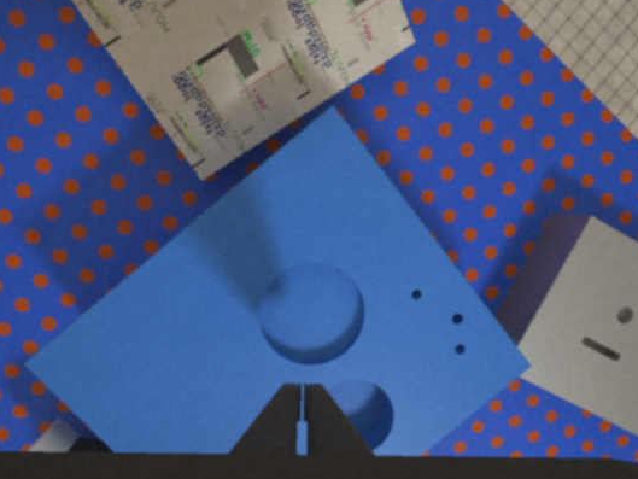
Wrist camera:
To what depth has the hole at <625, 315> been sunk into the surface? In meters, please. 0.005
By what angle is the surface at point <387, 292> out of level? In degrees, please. 0
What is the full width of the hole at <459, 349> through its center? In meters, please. 0.005
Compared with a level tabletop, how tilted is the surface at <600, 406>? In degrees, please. 0
